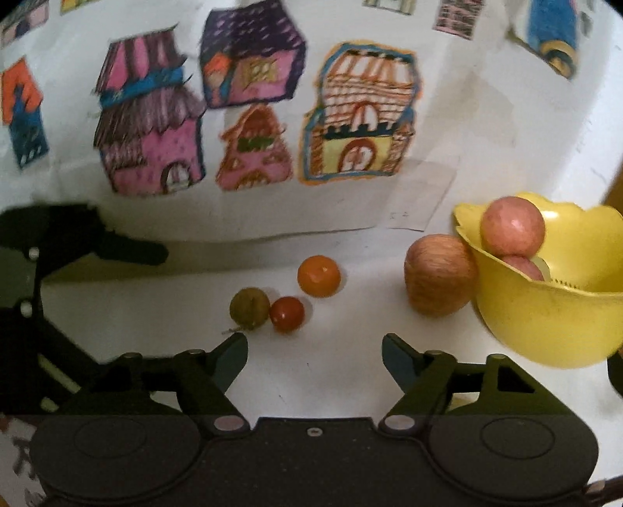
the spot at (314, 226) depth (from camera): 9 inches
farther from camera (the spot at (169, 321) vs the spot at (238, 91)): The spot at (169, 321)
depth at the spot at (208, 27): 4 inches
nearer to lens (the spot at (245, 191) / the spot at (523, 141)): The spot at (245, 191)
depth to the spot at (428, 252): 8 inches
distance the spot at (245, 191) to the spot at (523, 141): 11 inches
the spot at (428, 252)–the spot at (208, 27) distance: 8 inches
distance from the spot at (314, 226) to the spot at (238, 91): 5 inches
